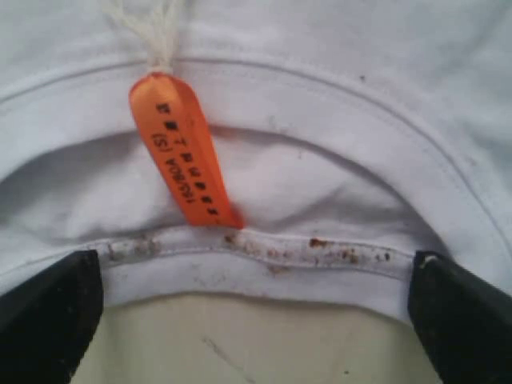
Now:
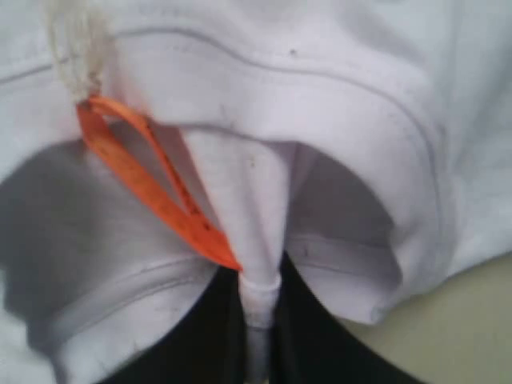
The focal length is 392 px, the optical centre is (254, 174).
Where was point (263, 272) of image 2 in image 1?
moved
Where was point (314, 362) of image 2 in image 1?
on the gripper
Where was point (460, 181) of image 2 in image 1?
out of view
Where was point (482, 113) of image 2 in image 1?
out of view
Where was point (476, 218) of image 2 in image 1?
out of view
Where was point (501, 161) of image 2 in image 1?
out of view
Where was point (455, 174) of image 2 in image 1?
out of view
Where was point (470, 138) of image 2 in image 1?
out of view
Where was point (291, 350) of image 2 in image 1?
on the gripper
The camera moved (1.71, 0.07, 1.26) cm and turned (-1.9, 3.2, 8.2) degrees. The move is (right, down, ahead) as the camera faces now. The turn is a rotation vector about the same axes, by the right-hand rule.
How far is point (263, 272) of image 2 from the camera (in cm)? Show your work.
Match in image 1: it moved, so can't triangulate
Depth by eye: about 9.7 cm
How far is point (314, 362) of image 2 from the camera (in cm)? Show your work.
Match in image 1: it moves with the camera, so can't triangulate
Depth by eye: about 6.4 cm
